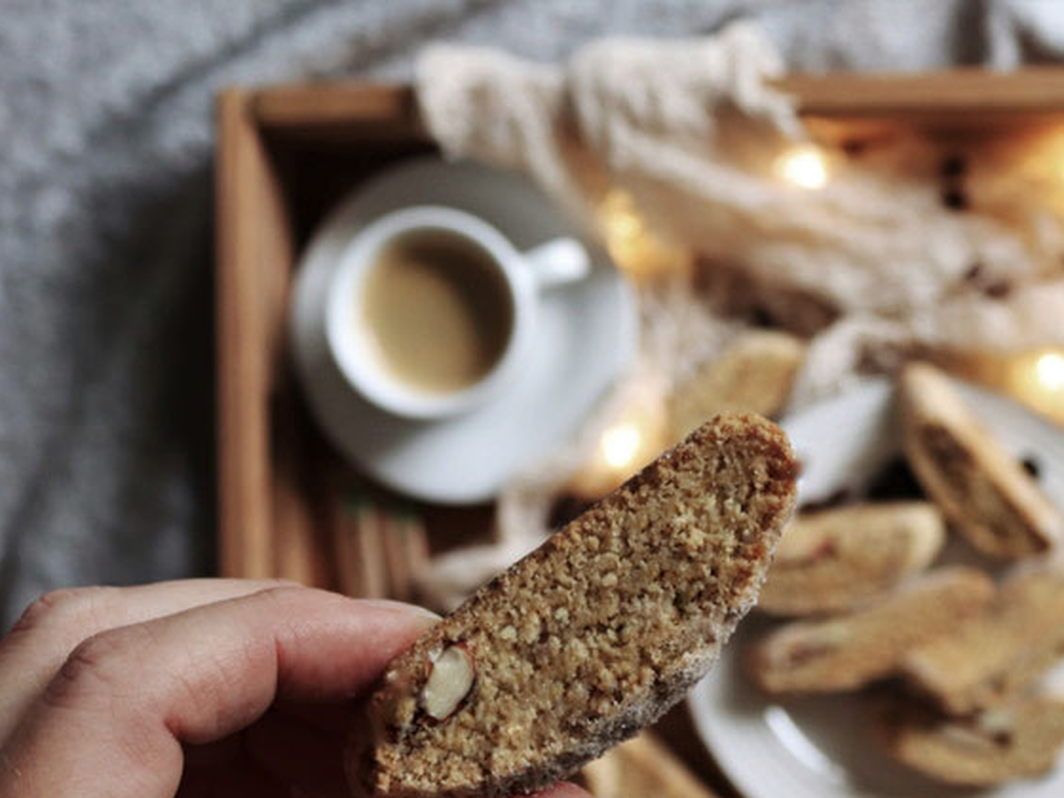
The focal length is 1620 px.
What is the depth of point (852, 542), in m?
0.53
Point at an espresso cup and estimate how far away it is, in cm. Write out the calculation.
Pixel: (439, 308)
Edge pixels: (331, 354), (584, 247)
Apparent span = sqrt((584 - 331)**2 + (354 - 247)**2) = 275 px
Actual span ~ 9.1 cm
Depth = focal length * actual span / apparent span = 1620 * 9.1 / 275 = 53.6 cm
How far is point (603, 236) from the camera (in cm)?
55.4
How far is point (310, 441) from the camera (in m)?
0.56
